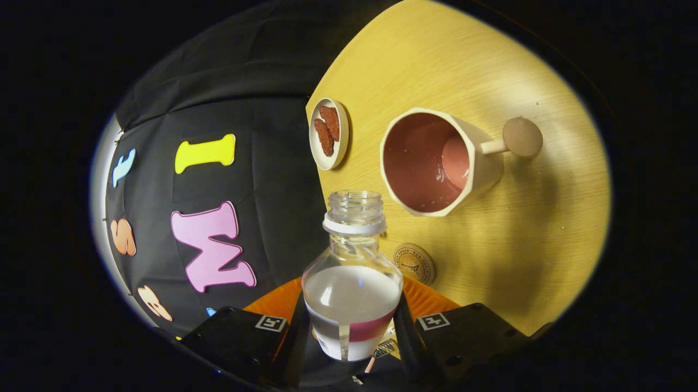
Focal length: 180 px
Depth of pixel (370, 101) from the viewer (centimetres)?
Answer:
28.6 centimeters
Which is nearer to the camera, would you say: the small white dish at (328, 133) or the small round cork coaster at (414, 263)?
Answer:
the small round cork coaster
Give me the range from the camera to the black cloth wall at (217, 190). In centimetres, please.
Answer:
52.5 centimeters
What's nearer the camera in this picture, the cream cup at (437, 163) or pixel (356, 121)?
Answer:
the cream cup at (437, 163)
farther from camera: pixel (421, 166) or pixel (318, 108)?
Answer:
pixel (318, 108)
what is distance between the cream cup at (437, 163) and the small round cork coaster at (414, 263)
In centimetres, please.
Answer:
18.9 centimeters
